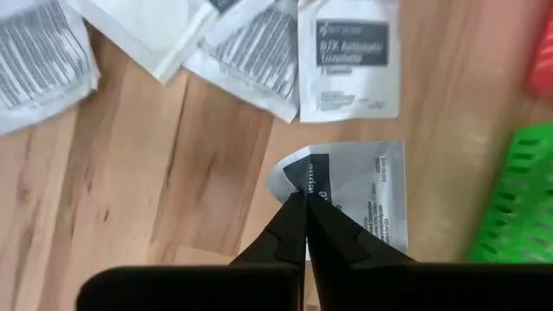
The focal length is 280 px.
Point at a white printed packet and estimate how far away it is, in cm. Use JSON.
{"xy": [350, 54], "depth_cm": 13.3}
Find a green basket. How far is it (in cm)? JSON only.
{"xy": [504, 245], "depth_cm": 13.8}
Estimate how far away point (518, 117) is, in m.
0.149
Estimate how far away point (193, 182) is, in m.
0.135
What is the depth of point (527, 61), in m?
0.145
